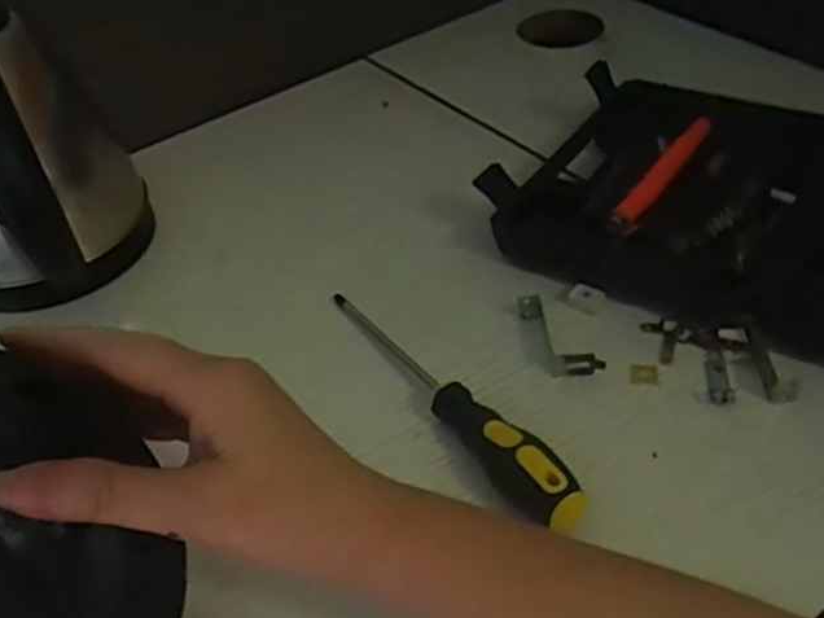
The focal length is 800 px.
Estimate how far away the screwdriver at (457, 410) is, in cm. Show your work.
Edge pixels: (340, 294), (574, 528)
Physical size parallel to the image plane ≈ 17.7 cm
Size in pixels = √((574 - 340)² + (528 - 294)²) = 331 px
Depth = focal length · physical size / size in pixels = 800 · 17.7 / 331 = 42.8 cm
